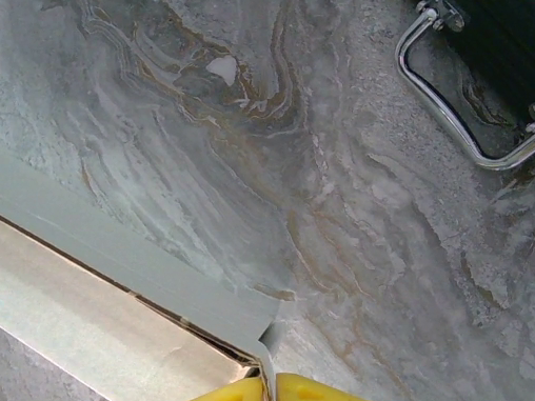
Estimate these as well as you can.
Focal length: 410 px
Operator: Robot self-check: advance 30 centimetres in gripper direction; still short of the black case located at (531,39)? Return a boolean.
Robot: false
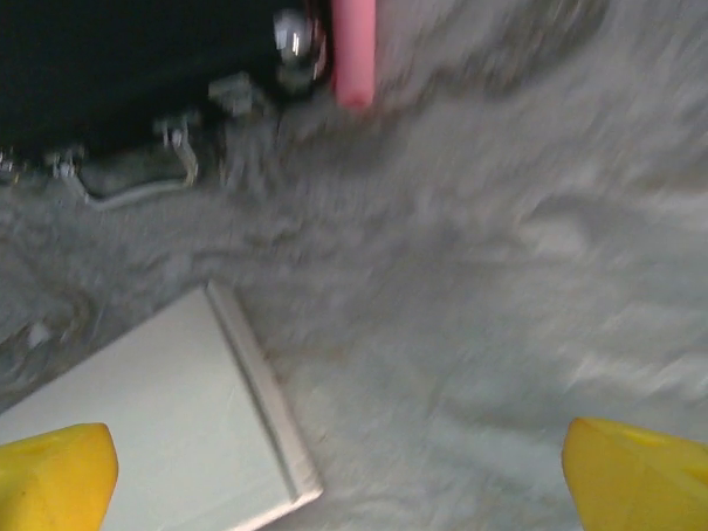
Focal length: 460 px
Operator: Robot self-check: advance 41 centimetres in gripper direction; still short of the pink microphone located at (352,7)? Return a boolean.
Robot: false
